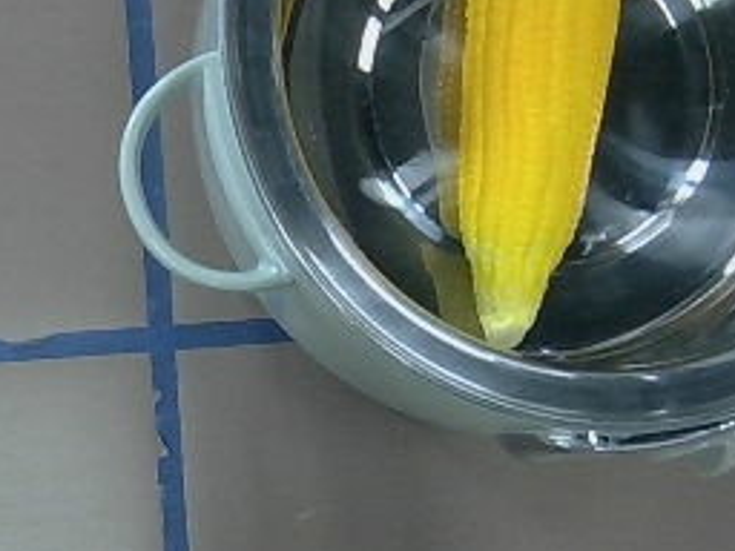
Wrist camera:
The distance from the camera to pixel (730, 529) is 54.8 centimeters.
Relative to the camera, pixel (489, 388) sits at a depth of 39.4 centimeters.
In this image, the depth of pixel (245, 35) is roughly 39.1 centimeters.
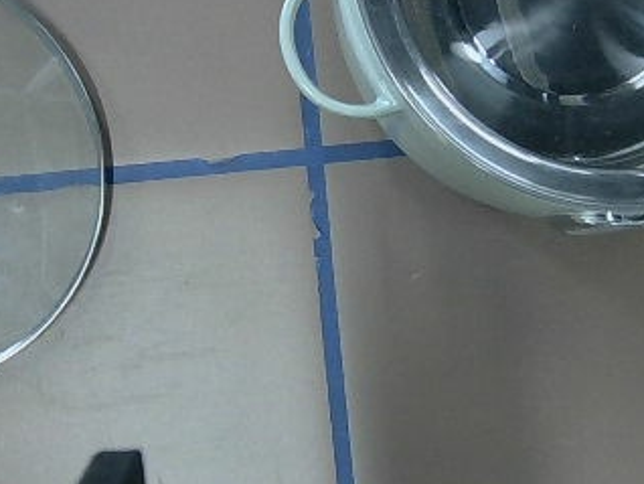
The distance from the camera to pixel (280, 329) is 53.9 centimeters.
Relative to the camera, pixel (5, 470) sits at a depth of 54.4 centimeters.
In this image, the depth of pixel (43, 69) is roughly 52.8 centimeters.
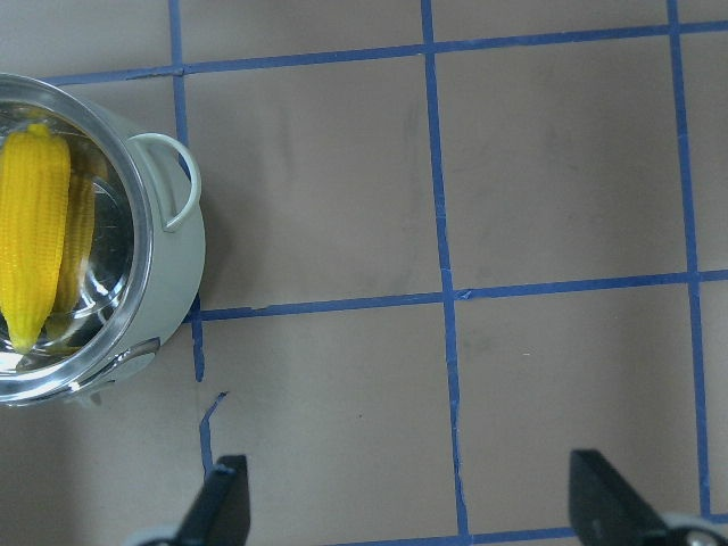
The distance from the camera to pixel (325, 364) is 51.2 centimeters.
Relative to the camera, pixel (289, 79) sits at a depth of 50.8 centimeters.
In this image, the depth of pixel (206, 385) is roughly 51.3 centimeters.
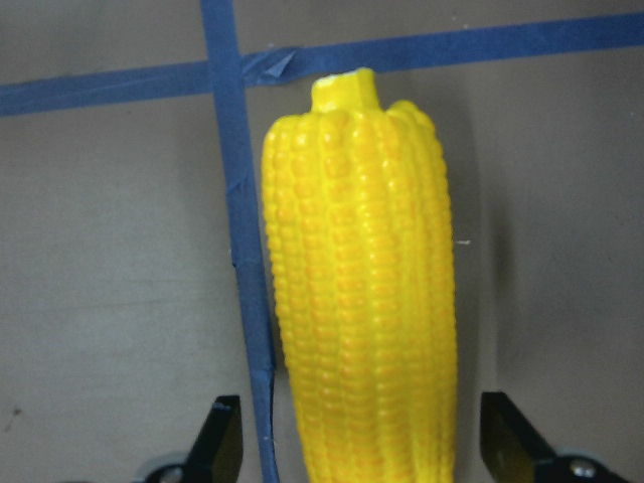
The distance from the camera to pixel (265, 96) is 15.1 centimeters.
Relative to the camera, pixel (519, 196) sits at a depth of 15.7 centimeters.
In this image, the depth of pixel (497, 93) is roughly 15.1 centimeters.
